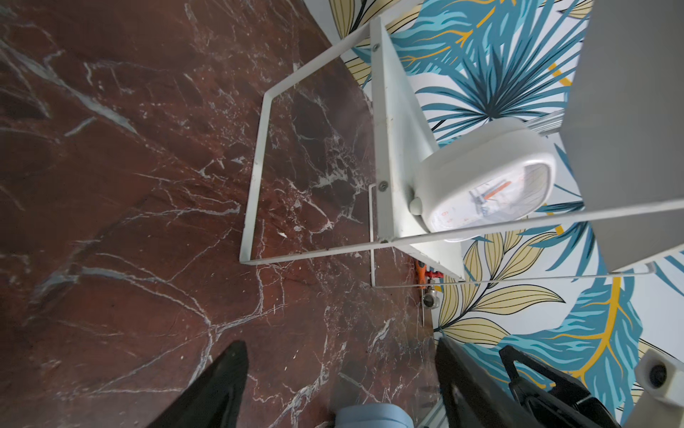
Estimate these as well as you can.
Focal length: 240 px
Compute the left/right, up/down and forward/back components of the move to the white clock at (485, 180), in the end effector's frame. 0.092 metres right, 0.036 metres up and 0.082 metres forward
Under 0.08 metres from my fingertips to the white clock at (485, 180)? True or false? false
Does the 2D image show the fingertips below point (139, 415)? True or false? false
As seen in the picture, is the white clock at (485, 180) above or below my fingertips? above
